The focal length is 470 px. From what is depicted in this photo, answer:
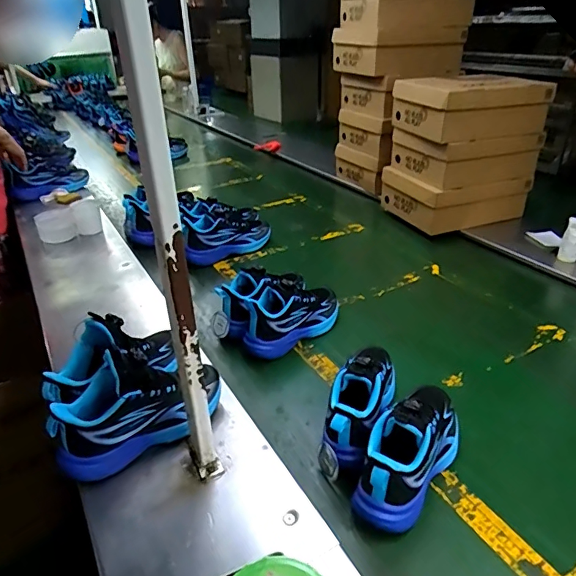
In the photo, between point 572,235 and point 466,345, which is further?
point 572,235

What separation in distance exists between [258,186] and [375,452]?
1.294 metres

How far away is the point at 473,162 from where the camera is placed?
3.816ft

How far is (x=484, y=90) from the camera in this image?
105.8 cm

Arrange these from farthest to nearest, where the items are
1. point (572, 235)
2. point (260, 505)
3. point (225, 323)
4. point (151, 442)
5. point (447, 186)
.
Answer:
point (447, 186) > point (572, 235) > point (225, 323) > point (151, 442) > point (260, 505)

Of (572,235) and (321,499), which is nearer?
(321,499)

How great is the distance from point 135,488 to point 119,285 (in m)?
0.552

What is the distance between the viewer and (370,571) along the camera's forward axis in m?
0.522

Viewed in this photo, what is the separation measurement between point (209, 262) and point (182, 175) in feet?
3.180

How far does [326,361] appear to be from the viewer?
2.751ft

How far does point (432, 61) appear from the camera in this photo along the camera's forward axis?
1349mm

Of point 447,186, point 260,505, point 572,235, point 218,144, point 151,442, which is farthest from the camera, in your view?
point 218,144

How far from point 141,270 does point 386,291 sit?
59.3 cm

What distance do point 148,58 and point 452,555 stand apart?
58.2cm

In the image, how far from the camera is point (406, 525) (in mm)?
543

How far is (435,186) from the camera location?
3.849 feet

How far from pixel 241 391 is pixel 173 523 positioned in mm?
259

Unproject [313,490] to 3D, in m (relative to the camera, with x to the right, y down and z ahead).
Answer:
(0.033, 0.263, 0.608)

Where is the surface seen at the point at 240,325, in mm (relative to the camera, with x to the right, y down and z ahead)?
(-87, 69, 862)

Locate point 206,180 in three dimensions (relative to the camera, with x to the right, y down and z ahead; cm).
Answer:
(-34.0, -45.3, 197.0)

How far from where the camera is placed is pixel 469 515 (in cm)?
57.2

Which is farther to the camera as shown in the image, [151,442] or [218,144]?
[218,144]

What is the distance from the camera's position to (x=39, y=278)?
111.3 centimetres
